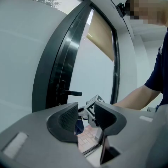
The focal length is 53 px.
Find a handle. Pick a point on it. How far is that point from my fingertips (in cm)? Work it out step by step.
Where the fingertips would meet: pixel (88, 102), depth ~ 11.0 cm
Handle: pixel (70, 93), depth ~ 26.9 cm
Forward = object depth - fingertip depth = 26.9 - 11.0 = 15.9 cm
Right of the fingertips ~ -8.4 cm
Down from the fingertips ~ 2.7 cm
Straight-line distance = sqrt(forward**2 + right**2 + down**2) = sqrt(15.9**2 + (-8.4)**2 + 2.7**2) = 18.2 cm
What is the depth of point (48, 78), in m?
0.199
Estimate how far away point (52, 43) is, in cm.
20.1
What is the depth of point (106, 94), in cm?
63.4
